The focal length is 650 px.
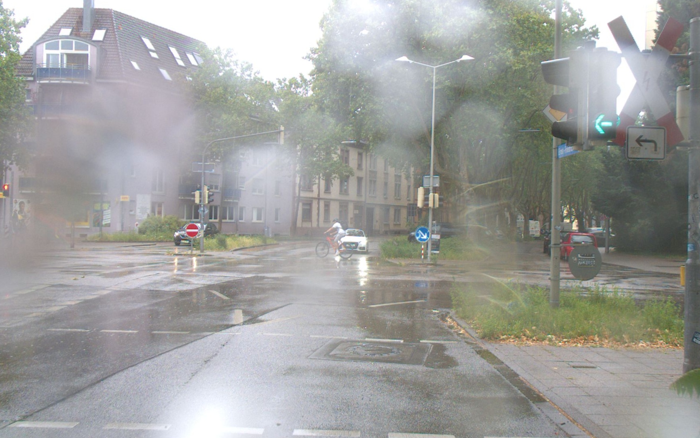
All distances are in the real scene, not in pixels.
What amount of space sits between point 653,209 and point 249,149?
33610mm

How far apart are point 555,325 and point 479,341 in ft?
4.24

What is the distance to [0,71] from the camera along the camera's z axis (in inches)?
1430

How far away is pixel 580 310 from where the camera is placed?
34.1 feet

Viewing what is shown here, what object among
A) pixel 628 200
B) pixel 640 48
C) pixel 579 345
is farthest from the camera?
pixel 628 200

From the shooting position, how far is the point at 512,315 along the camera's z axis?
9.87m

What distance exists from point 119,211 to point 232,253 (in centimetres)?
2619

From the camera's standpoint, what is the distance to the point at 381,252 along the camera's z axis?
27292mm

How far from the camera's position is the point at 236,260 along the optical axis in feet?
96.7

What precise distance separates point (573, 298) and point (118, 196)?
46849 millimetres

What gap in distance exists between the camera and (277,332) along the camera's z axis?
8.78 m

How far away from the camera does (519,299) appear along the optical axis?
1048cm

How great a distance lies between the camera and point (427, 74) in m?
35.3

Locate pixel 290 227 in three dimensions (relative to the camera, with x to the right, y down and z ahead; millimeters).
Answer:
(-6631, 918, 71980)

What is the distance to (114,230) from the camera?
2048 inches

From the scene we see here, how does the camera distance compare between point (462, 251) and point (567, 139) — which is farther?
point (462, 251)

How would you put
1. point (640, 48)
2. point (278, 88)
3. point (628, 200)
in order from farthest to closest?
1. point (278, 88)
2. point (628, 200)
3. point (640, 48)

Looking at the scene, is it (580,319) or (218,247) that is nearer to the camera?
(580,319)

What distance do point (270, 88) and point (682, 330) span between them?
5123 centimetres

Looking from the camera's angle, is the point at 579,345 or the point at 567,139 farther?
the point at 579,345

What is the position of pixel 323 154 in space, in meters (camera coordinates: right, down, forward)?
(-2.61, -5.95, 63.42)

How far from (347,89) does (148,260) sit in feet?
42.4

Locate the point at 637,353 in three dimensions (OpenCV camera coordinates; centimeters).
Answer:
(351, 156, 799)
